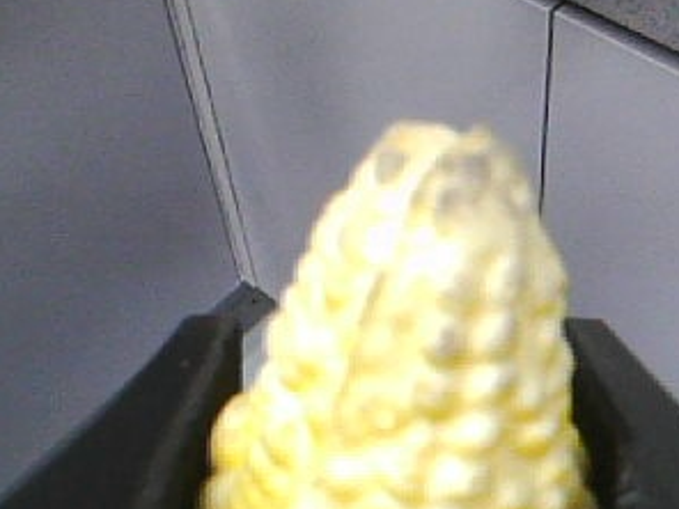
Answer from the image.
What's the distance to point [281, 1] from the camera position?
~895 mm
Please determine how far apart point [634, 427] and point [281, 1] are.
~832 mm
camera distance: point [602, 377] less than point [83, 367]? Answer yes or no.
yes
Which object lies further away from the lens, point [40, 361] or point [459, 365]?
point [40, 361]
